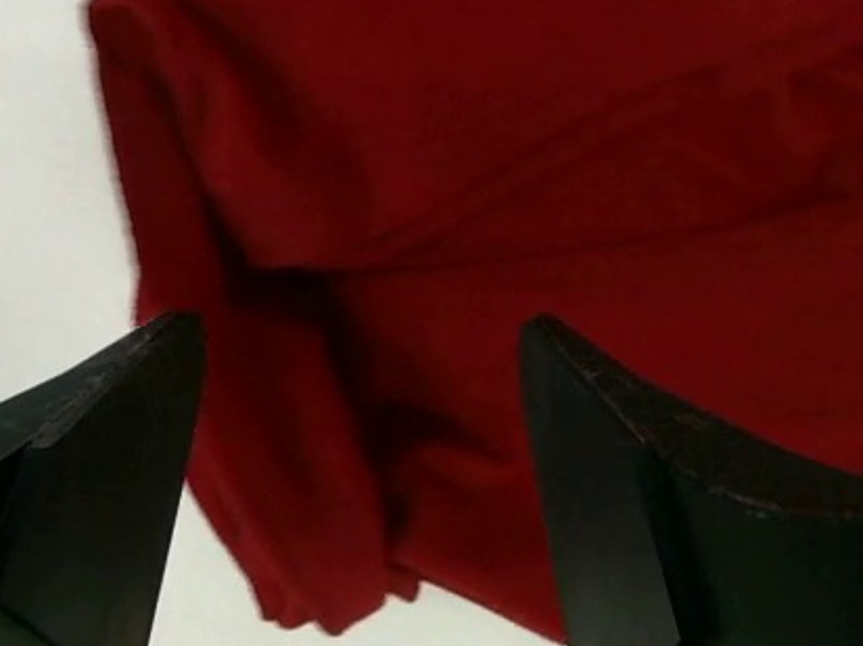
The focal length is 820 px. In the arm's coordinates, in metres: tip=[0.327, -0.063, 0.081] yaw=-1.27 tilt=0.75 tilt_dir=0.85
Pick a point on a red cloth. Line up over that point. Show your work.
Red cloth: at (638, 32)
Spot straight below the gripper: (465, 248)
Offset right in the image ~ 0.038 m
Offset up in the image ~ 0.052 m
Image right, in the arm's axes = (cos(yaw), sin(yaw)) = (cos(-1.27), sin(-1.27)) = (0.296, -0.955)
Image up, in the arm's axes = (-sin(yaw), cos(yaw)) = (0.955, 0.296)
Move = offset right * image right + offset up * image up = 0.038 * (0.296, -0.955) + 0.052 * (0.955, 0.296) = (0.061, -0.021) m
Target = tip + move = (0.327, -0.063) + (0.061, -0.021) = (0.388, -0.084) m
Distance to move = sqrt(0.061**2 + (-0.021)**2) = 0.065 m
Lined up to begin with (within 0.02 m)? 0.065 >= 0.02, so no
